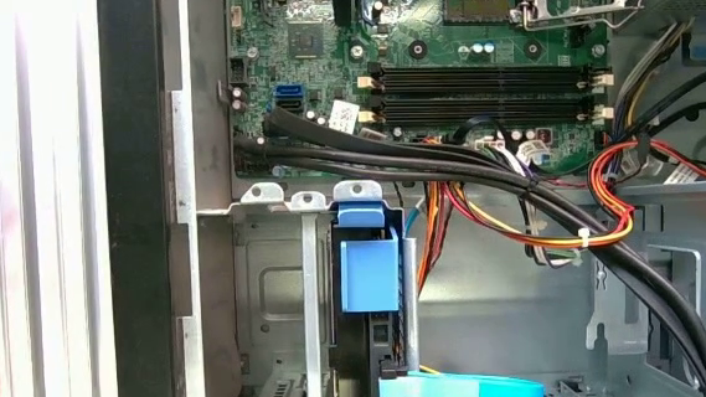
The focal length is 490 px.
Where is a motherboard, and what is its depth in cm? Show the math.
Position in the image: (392, 37)
Endpoints: (230, 52), (606, 52)
Apparent size = 606 − 230 = 376 px
Actual size ≈ 24.3 cm
Distance from the camera = focal length × actual size ÷ apparent size = 490 × 24.3 ÷ 376 = 31.7 cm
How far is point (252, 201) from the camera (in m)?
0.175
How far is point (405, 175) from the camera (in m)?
0.248
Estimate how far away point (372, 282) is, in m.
0.180
